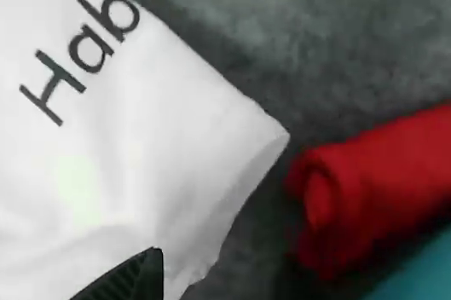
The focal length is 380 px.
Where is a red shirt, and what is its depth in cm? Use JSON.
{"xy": [369, 188], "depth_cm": 13.9}
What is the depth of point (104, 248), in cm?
15.6
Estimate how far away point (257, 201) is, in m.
0.17
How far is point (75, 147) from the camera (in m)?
0.15
